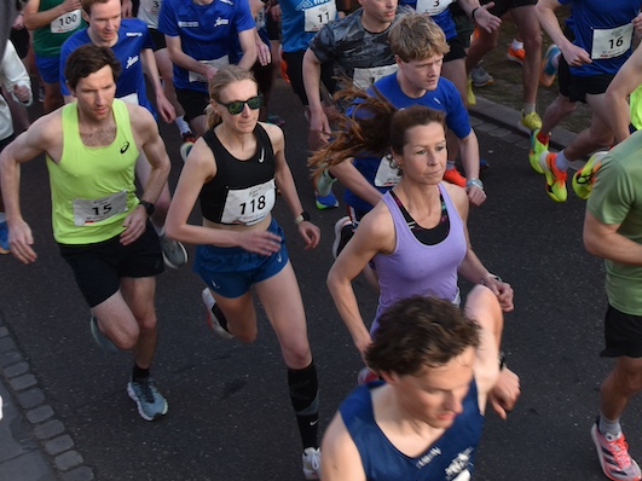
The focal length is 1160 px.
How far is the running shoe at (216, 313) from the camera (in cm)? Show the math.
Edges: (203, 289), (225, 338)
Real size across the view ≈ 22.7 cm
Size in the image = √((225 − 203)² + (338 − 289)²) = 54 px
Depth = focal length × real size ÷ size in the image = 1160 × 22.7 ÷ 54 = 487.6 cm
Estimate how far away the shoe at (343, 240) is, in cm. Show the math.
Edges: (358, 222), (334, 260)
Real size across the view ≈ 20.2 cm
Size in the image = √((358 − 334)² + (260 − 222)²) = 45 px
Depth = focal length × real size ÷ size in the image = 1160 × 20.2 ÷ 45 = 520.7 cm
